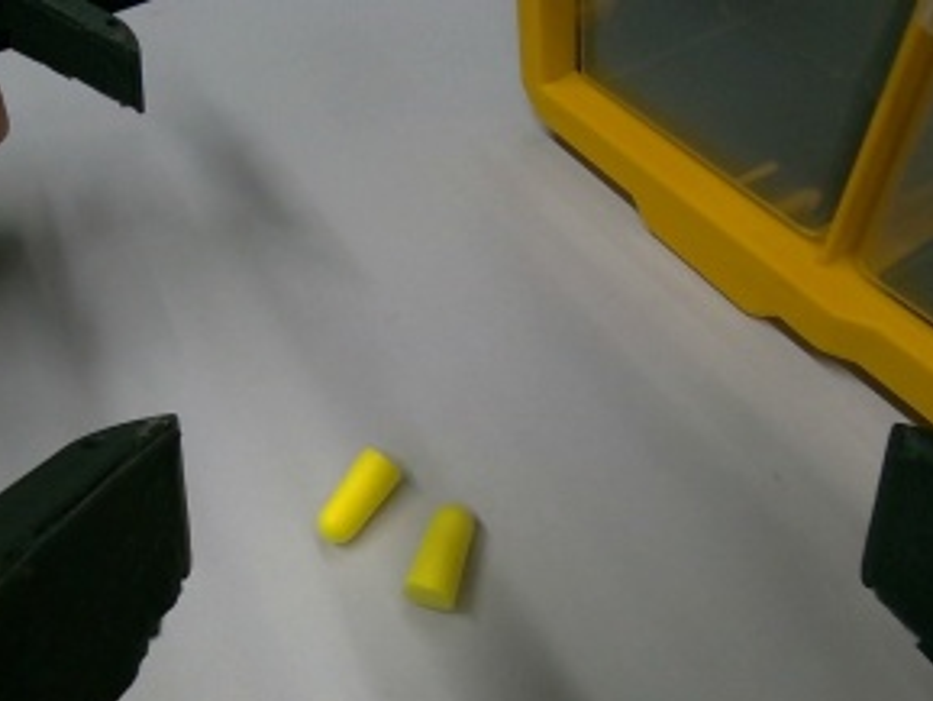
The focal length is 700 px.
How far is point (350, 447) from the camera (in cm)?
20.0
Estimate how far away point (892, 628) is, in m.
0.15
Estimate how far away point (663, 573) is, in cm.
16.7
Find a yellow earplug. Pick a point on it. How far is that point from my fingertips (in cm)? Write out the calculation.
Where the fingertips would meet: at (509, 429), depth: about 11.2 cm
Yellow earplug: at (372, 479), depth: about 18.0 cm
Ahead = object depth - fingertip depth = 18.0 - 11.2 = 6.8 cm
Right of the fingertips: about -3.0 cm
Down from the fingertips: about 1.7 cm
Distance = sqrt(ahead^2 + right^2 + down^2) = sqrt(6.8^2 + (-3.0)^2 + 1.7^2) = 7.6 cm
